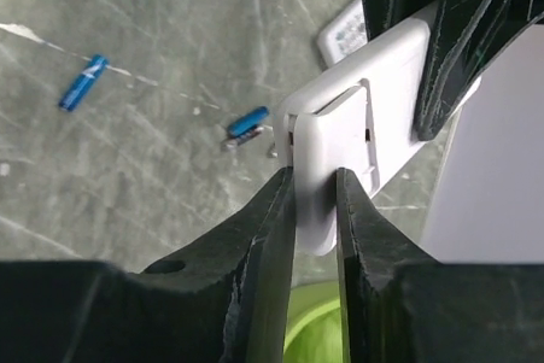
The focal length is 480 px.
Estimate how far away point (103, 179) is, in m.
0.347
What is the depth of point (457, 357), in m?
0.030
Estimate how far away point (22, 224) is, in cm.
31.1
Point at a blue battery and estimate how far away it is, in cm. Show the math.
Location: (82, 85)
Opposite edges: (64, 109), (103, 56)
Span in the image = sqrt((103 - 64)^2 + (109 - 56)^2) = 66 px
Real span ≈ 4.3 cm
Depth = focal length * real span / span in the image = 480 * 4.3 / 66 = 31.3 cm
